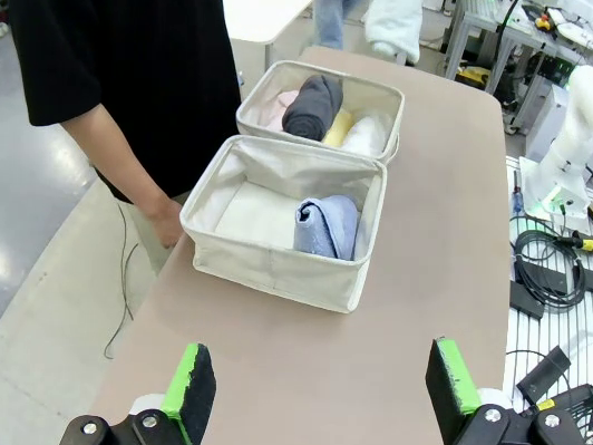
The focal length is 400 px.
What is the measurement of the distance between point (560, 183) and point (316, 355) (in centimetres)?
80.3

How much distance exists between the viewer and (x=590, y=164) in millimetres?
1988

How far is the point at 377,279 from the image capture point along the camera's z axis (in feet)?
2.186

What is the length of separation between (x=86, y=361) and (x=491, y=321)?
56.22 inches

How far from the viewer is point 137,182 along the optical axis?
0.681m

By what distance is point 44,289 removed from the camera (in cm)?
155.0

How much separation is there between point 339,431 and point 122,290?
1.328m

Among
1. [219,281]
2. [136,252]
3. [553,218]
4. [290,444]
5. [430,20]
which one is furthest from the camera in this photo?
[430,20]

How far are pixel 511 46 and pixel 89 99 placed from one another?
218.3 centimetres

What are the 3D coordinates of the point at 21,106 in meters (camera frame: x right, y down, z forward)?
(-1.993, -0.863, 2.376)

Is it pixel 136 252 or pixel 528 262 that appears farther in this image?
pixel 136 252

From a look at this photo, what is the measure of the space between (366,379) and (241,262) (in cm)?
25.5

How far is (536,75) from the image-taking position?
6.480 ft

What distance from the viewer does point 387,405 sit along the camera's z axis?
0.537m

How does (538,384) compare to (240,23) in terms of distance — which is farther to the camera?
(240,23)

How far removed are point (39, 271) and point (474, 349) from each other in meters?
1.793

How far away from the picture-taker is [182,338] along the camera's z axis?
0.583m

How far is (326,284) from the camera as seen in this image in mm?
578

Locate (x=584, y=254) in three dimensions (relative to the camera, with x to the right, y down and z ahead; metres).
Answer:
(0.776, 0.078, 0.894)

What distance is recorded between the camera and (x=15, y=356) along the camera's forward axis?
4.413ft

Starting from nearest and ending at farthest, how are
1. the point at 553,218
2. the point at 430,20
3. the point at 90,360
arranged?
the point at 553,218
the point at 90,360
the point at 430,20

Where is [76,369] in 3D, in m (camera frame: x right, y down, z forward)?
(-0.866, 0.561, 1.344)

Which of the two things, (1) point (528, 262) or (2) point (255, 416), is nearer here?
(2) point (255, 416)
